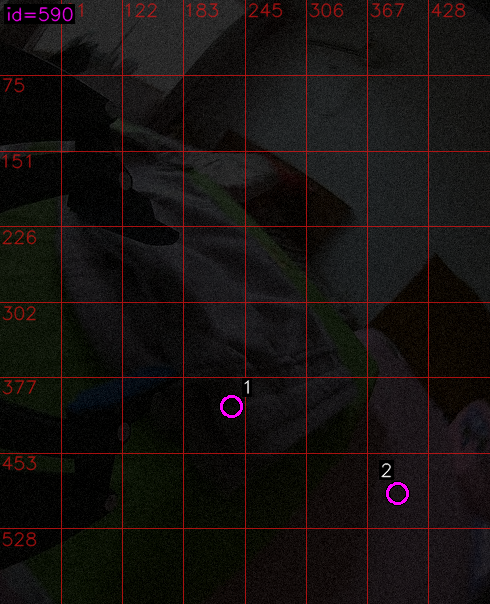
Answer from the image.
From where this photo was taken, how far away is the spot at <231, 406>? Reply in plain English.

Close to 11.7 centimetres.

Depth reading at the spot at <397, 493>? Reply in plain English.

Close to 32.1 centimetres.

